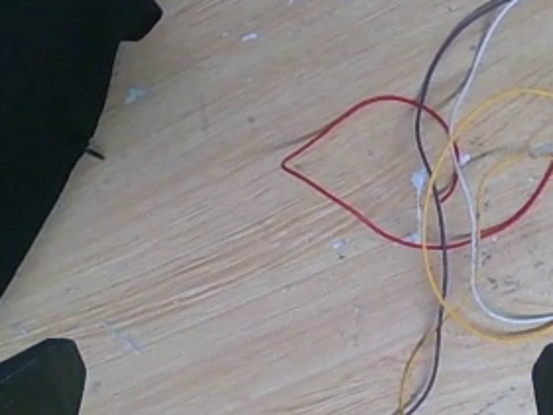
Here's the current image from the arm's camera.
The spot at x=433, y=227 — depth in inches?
15.0 inches
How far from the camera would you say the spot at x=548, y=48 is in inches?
15.0 inches
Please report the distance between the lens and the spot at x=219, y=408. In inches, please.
15.3 inches
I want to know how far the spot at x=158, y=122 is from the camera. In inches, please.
16.0 inches
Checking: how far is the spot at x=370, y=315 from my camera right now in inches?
15.1 inches
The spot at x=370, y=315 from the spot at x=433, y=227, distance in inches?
2.1 inches
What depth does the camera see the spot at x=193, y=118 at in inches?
15.9 inches
